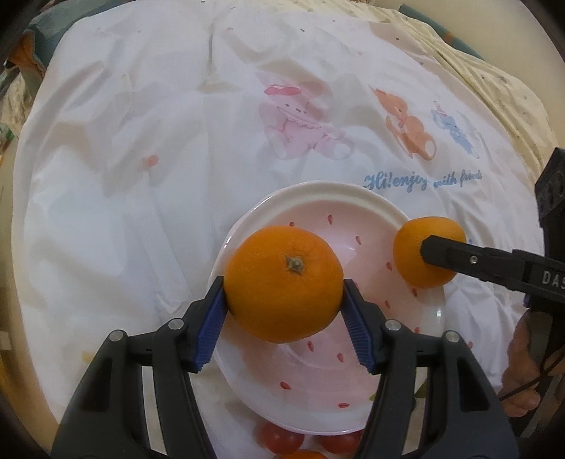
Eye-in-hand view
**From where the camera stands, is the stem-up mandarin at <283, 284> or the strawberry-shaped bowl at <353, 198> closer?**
stem-up mandarin

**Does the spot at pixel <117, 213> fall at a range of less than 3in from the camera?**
no

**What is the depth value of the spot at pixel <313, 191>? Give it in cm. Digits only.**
17

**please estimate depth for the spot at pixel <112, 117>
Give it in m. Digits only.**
0.15

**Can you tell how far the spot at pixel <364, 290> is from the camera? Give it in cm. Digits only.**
17

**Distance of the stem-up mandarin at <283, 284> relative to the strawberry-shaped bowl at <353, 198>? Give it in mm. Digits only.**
122

